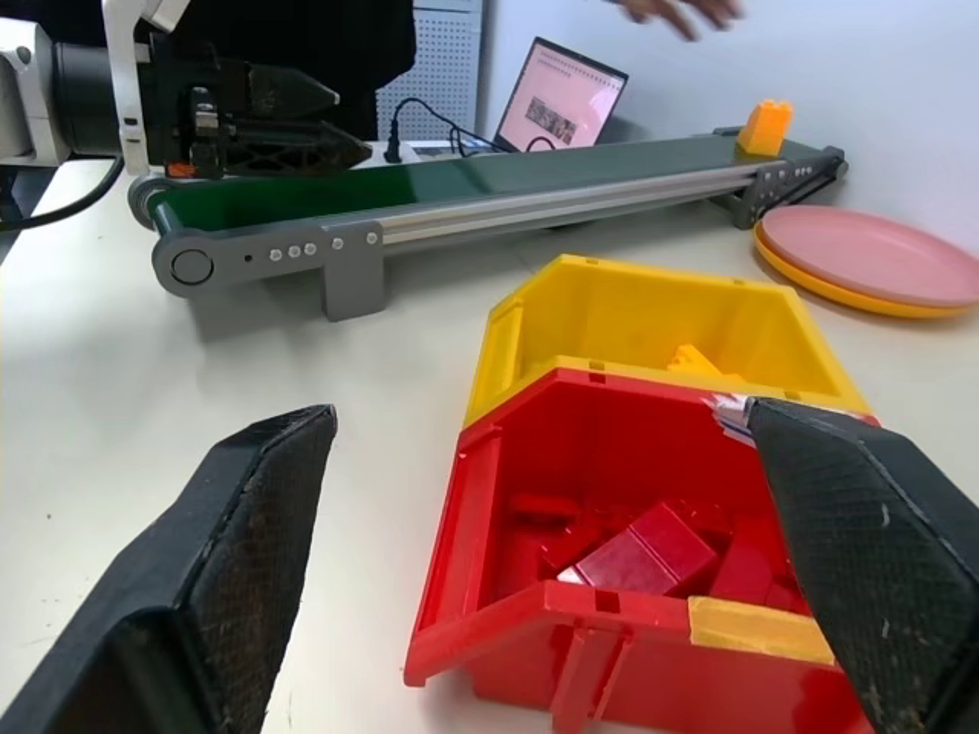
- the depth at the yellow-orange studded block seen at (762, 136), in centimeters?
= 64.1
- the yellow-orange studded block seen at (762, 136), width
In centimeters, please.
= 4.1
